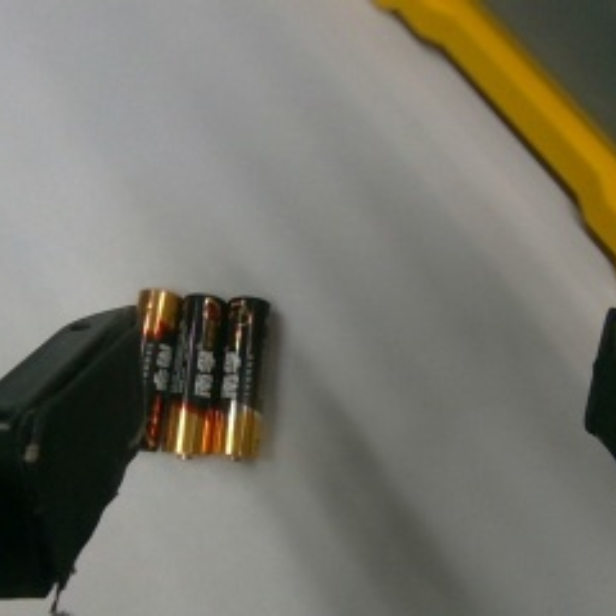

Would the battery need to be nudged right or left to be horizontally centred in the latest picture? right
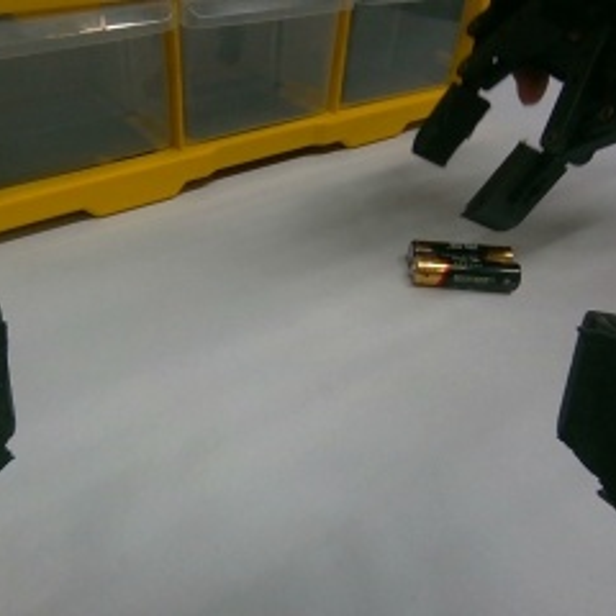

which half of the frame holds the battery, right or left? right
